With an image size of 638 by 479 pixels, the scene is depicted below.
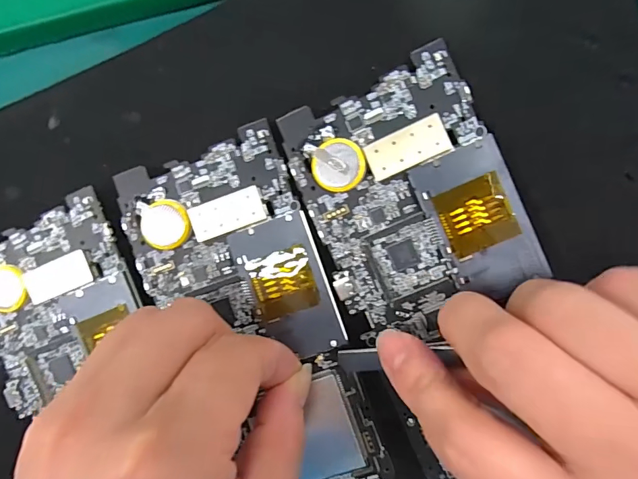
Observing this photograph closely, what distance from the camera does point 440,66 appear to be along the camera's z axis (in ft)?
0.516

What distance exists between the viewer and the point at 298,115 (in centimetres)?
16.6

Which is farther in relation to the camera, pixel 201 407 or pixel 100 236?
pixel 100 236

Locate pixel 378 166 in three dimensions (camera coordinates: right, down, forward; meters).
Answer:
(0.023, -0.027, 0.160)

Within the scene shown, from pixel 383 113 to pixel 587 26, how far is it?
7.8 cm

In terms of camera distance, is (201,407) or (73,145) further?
(73,145)

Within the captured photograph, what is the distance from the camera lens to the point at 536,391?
104 millimetres

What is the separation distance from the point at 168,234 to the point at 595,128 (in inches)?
6.72

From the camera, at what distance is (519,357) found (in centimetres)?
10.6

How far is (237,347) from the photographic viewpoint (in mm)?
134

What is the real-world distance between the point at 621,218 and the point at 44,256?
0.772ft

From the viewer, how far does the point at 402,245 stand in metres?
0.166

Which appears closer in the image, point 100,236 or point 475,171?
point 475,171

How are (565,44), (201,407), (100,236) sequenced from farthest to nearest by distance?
(100,236) → (565,44) → (201,407)

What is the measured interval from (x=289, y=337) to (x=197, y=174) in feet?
0.251

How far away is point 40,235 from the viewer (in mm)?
185

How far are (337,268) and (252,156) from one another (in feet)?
0.187

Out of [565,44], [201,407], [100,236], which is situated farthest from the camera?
[100,236]

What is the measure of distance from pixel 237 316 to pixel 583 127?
0.154 meters

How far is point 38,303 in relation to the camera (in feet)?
0.610

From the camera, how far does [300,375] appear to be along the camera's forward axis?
162 millimetres

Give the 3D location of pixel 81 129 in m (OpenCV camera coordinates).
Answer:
(-0.105, -0.049, 0.188)

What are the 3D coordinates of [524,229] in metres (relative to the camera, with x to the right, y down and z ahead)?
(0.075, -0.004, 0.155)
